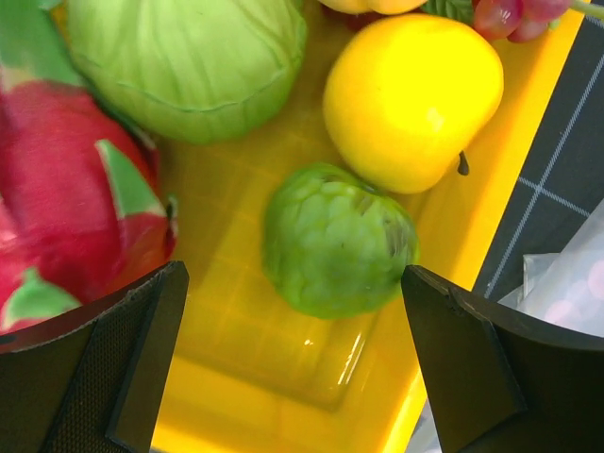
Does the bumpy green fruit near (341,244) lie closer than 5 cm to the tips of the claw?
Yes
